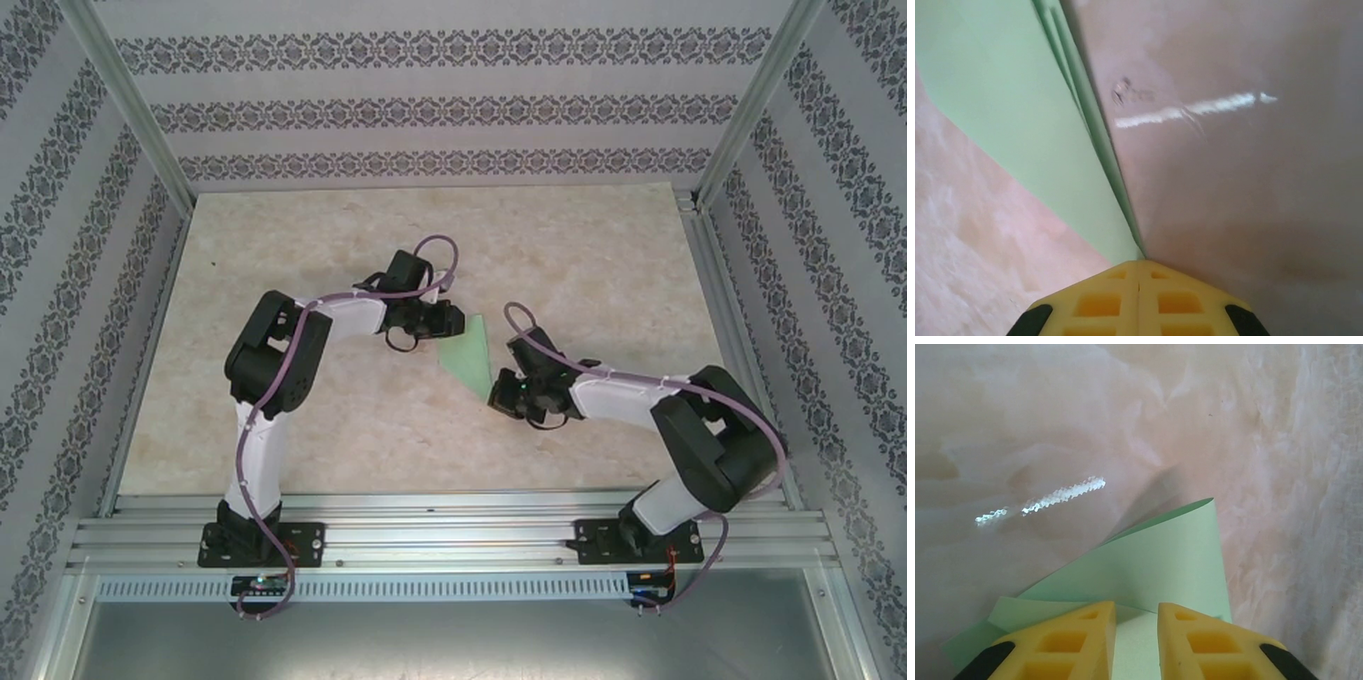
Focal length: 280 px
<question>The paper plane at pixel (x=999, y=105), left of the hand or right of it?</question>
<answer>left</answer>
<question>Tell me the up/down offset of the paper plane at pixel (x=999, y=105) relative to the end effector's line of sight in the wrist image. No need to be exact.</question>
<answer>5 cm up</answer>
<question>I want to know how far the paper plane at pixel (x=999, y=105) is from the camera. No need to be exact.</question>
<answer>approx. 11 cm</answer>
